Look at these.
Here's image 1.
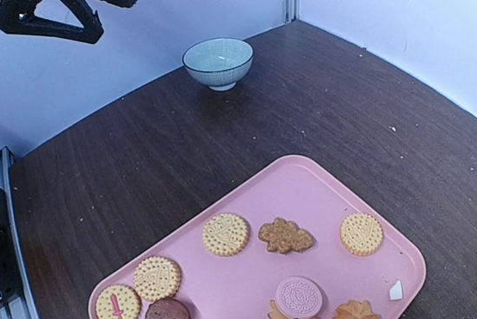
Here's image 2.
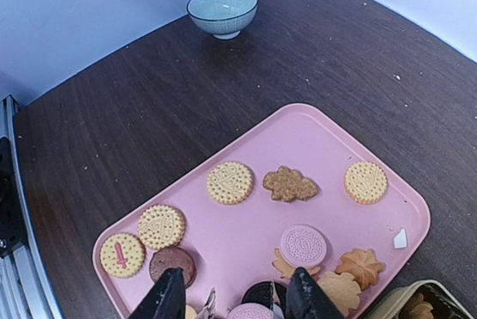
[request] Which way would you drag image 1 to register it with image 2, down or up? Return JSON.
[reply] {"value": "up"}
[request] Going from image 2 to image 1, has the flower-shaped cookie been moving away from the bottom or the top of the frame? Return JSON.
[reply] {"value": "the top"}
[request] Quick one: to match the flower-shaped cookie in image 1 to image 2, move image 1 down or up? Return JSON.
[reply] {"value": "up"}
